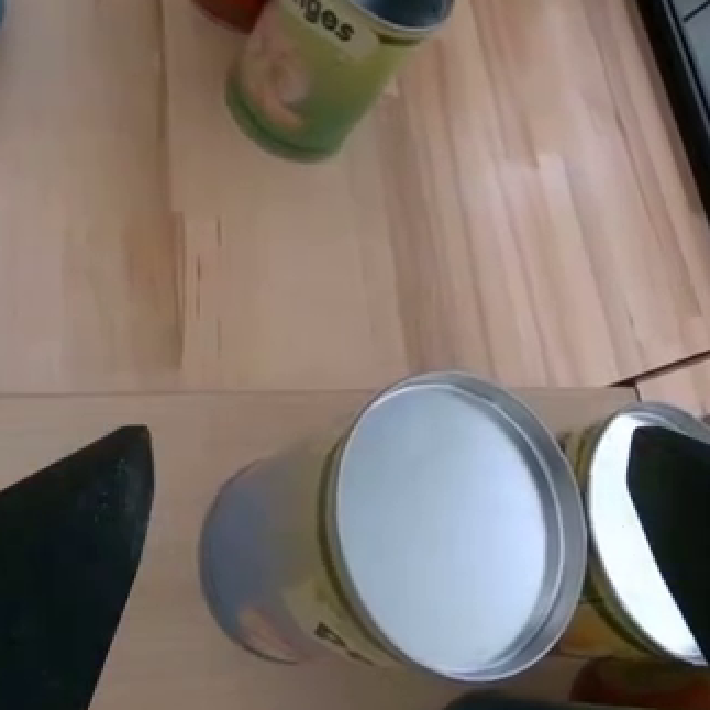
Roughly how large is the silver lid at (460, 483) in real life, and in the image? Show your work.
Real span ≈ 6.7 cm
Edges: (460, 374), (460, 678)
Span in pixels = 678 − 374 = 304 px
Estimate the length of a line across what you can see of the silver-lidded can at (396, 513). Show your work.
Real span ≈ 6.3 cm
Edges: (380, 665), (411, 378)
Span in pixels = √((411 − 380)² + (665 − 378)²) = 289 px
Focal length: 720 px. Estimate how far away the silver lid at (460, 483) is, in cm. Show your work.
Depth = focal length × real span / span in pixels = 720 × 6.7 / 304 = 15.9 cm
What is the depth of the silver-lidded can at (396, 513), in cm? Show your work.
Depth = focal length × real span / span in pixels = 720 × 6.3 / 289 = 15.7 cm
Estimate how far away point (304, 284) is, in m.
0.333
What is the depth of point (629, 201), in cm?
47.1
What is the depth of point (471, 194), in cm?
40.5
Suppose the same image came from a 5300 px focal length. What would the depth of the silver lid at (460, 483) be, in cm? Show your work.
Depth = focal length × real span / span in pixels = 5300 × 6.7 / 304 = 116.8 cm
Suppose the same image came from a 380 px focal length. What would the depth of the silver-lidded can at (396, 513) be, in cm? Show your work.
Depth = focal length × real span / span in pixels = 380 × 6.3 / 289 = 8.3 cm
